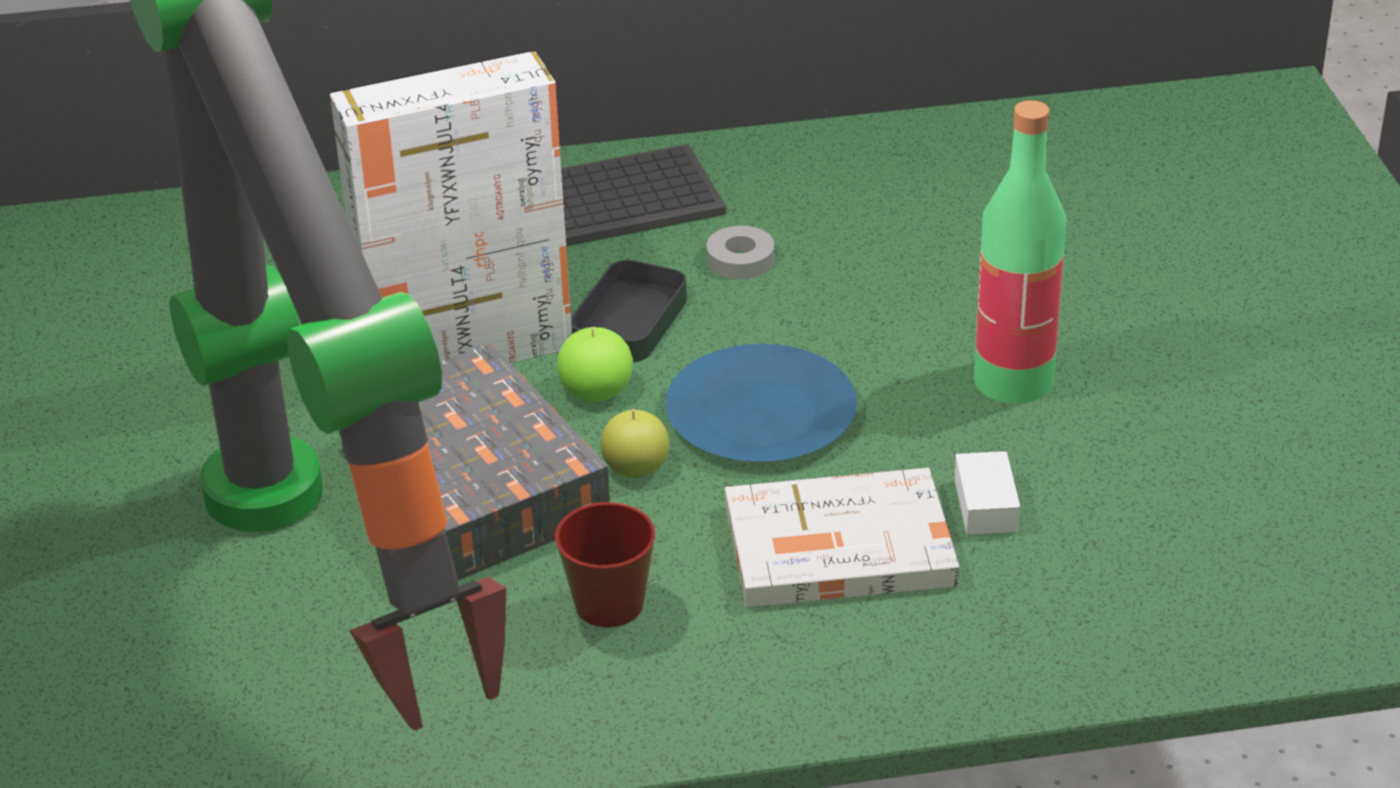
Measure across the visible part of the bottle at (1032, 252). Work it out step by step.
Real size ≈ 7.4 cm
Opposite edges: (981, 249), (1063, 254)
Size in pixels = √((1063 − 981)² + (254 − 249)²) = 82 px
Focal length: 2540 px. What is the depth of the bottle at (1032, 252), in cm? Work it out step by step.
Distance = focal length × real size ÷ size in pixels = 2540 × 7.4 ÷ 82 = 229.2 cm
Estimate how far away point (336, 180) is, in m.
2.741
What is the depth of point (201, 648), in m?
2.161
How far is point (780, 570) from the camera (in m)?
2.188
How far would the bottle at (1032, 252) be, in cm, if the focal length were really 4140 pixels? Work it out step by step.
Distance = focal length × real size ÷ size in pixels = 4140 × 7.4 ÷ 82 = 373.6 cm
